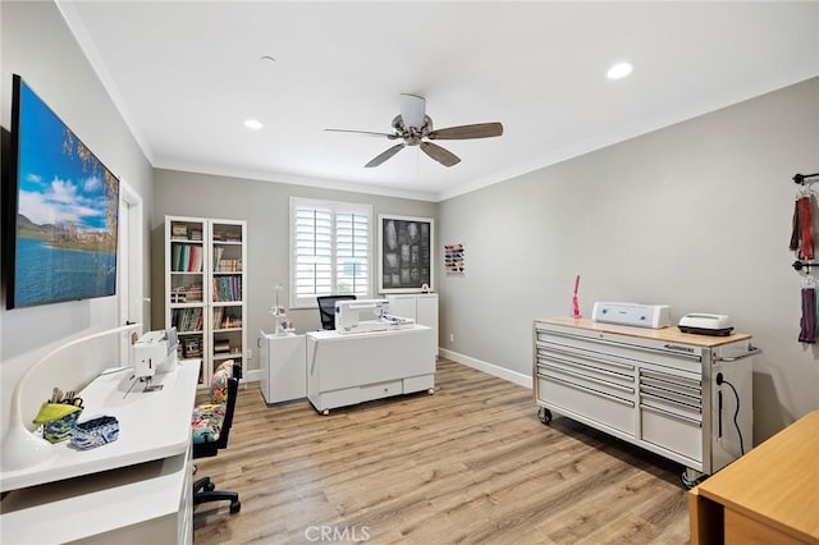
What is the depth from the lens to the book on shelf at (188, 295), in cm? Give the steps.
Opposite edges: (170, 294), (202, 294)
Actual span across the line of sight ≈ 36.6 cm
Span in the image = 202 − 170 = 32 px
Focal length ≈ 360 px
Depth = focal length × actual span ÷ span in the image = 360 × 36.6 ÷ 32 = 411.8 cm
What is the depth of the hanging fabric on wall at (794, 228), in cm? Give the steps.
Opposite edges: (798, 198), (793, 251)
Actual span across the line of sight ≈ 33.4 cm
Span in the image = √((798 − 793)² + (251 − 198)²) = 53 px
Depth = focal length × actual span ÷ span in the image = 360 × 33.4 ÷ 53 = 226.9 cm
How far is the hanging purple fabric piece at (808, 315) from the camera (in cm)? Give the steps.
Opposite edges: (808, 287), (808, 344)
Actual span across the line of sight ≈ 34.9 cm
Span in the image = 344 − 287 = 57 px
Depth = focal length × actual span ÷ span in the image = 360 × 34.9 ÷ 57 = 220.4 cm
